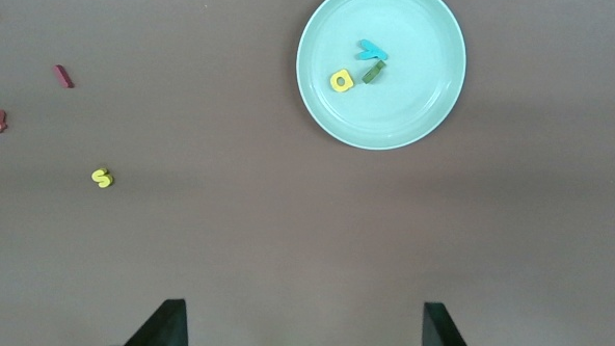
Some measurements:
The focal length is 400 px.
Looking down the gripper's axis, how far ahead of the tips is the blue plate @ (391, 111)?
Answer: 358 mm
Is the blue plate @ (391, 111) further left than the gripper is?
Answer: nope
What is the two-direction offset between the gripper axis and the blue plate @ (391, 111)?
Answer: right 85 mm, then up 86 mm
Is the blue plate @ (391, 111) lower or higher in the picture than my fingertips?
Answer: higher
